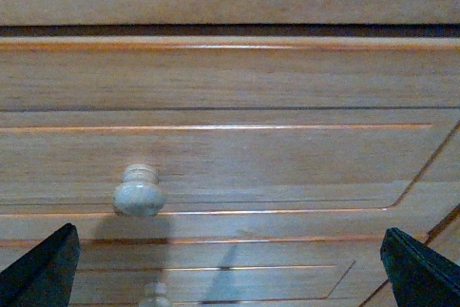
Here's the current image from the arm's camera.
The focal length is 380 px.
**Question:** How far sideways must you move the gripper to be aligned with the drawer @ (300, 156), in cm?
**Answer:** right by 3.5 centimeters

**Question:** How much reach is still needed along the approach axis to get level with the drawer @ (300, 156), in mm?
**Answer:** 59 millimeters

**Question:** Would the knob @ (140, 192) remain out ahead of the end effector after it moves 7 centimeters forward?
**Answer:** no

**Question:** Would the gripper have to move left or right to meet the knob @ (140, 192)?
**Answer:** left

